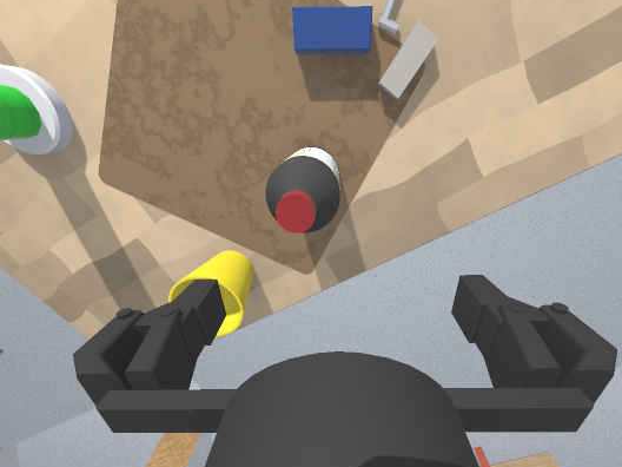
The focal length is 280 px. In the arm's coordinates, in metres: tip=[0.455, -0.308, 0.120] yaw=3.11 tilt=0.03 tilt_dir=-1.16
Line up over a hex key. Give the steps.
Hex key: pixel (391, 0)
Spot straight below the gripper: (337, 204)
Offset right in the image ≈ 0.055 m
Offset up in the image ≈ 0.170 m
Image right, in the arm's axes = (cos(yaw), sin(yaw)) = (cos(3.11), sin(3.11)) = (-1.000, 0.032)
Image up, in the arm's axes = (-sin(yaw), cos(yaw)) = (-0.032, -1.000)
Move = offset right × image right + offset up × image up = 0.055 × (-1.000, 0.032) + 0.170 × (-0.032, -1.000) = (-0.060, -0.168) m
Target = tip + move = (0.455, -0.308) + (-0.060, -0.168) = (0.395, -0.476) m
Length of the move = √((-0.060)² + (-0.168)²) = 0.178 m
Lined up to begin with (within 0.02 m)? 0.178 ≥ 0.02, so no
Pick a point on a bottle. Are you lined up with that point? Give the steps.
Bottle: pixel (309, 183)
Spot straight below the gripper: (337, 204)
Offset right in the image ≈ -0.023 m
Offset up in the image ≈ 0.024 m
Image right, in the arm's axes = (cos(yaw), sin(yaw)) = (cos(3.11), sin(3.11)) = (-1.000, 0.032)
Image up, in the arm's axes = (-sin(yaw), cos(yaw)) = (-0.032, -1.000)
Move = offset right × image right + offset up × image up = -0.023 × (-1.000, 0.032) + 0.024 × (-0.032, -1.000) = (0.022, -0.025) m
Target = tip + move = (0.455, -0.308) + (0.022, -0.025) = (0.477, -0.333) m
Length of the move = √(0.022² + (-0.025)²) = 0.033 m
Lined up (within 0.02 m)? 0.033 ≥ 0.02, so no
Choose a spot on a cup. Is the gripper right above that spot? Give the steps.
Cup: pixel (230, 276)
Spot straight below the gripper: (337, 204)
Offset right in the image ≈ -0.133 m
Offset up in the image ≈ -0.098 m
Image right, in the arm's axes = (cos(yaw), sin(yaw)) = (cos(3.11), sin(3.11)) = (-1.000, 0.032)
Image up, in the arm's axes = (-sin(yaw), cos(yaw)) = (-0.032, -1.000)
Move = offset right × image right + offset up × image up = -0.133 × (-1.000, 0.032) + (-0.098) × (-0.032, -1.000) = (0.136, 0.094) m
Target = tip + move = (0.455, -0.308) + (0.136, 0.094) = (0.591, -0.214) m
Length of the move = √(0.136² + 0.094²) = 0.165 m
Lined up (within 0.02 m)? 0.165 ≥ 0.02, so no
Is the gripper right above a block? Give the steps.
Block: pixel (408, 60)
Spot straight below the gripper: (337, 204)
Offset right in the image ≈ 0.074 m
Offset up in the image ≈ 0.120 m
Image right, in the arm's axes = (cos(yaw), sin(yaw)) = (cos(3.11), sin(3.11)) = (-1.000, 0.032)
Image up, in the arm's axes = (-sin(yaw), cos(yaw)) = (-0.032, -1.000)
Move = offset right × image right + offset up × image up = 0.074 × (-1.000, 0.032) + 0.120 × (-0.032, -1.000) = (-0.078, -0.118) m
Target = tip + move = (0.455, -0.308) + (-0.078, -0.118) = (0.377, -0.426) m
Length of the move = √((-0.078)² + (-0.118)²) = 0.141 m
Lined up (within 0.02 m)? 0.141 ≥ 0.02, so no
